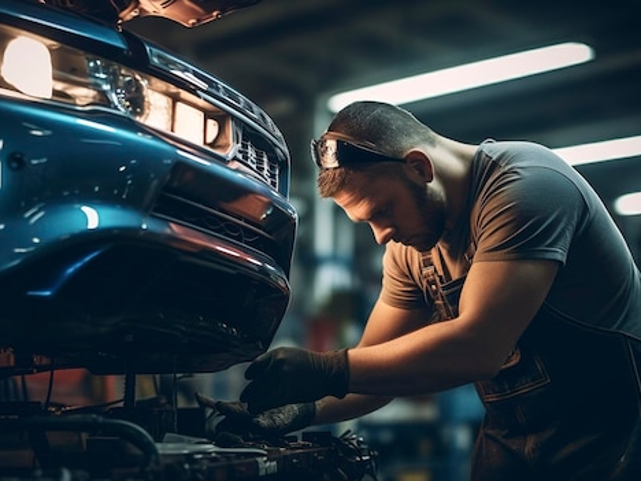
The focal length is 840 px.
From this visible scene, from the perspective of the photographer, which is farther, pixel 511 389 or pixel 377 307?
pixel 377 307

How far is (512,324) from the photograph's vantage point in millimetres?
1882

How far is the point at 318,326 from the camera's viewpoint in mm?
7856

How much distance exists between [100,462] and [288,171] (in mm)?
1004

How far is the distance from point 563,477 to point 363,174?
888 millimetres

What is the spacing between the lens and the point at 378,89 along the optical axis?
22.6 ft

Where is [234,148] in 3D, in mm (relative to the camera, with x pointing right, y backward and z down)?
(-194, -1909, -208)

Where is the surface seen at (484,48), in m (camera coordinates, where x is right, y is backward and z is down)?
(1.23, -6.30, -1.44)

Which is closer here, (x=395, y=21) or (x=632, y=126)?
(x=395, y=21)

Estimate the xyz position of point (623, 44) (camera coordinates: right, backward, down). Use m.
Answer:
(2.41, -6.69, -1.56)

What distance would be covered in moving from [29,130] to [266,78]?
685 centimetres

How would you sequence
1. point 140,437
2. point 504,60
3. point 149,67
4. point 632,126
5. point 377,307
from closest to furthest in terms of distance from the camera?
point 140,437, point 149,67, point 377,307, point 504,60, point 632,126

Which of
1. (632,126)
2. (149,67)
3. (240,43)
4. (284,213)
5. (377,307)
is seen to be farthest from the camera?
(632,126)

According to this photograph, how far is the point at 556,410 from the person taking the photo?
6.73 ft

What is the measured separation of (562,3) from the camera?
6.11 meters

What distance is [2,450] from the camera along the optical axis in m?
2.03

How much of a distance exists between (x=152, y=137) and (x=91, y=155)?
15 cm

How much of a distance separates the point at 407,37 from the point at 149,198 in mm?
5500

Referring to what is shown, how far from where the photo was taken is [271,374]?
1831mm

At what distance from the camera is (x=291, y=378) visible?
181 centimetres

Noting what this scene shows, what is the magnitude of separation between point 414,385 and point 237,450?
497mm

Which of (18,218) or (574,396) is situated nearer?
(18,218)

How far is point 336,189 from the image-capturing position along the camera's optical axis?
216cm
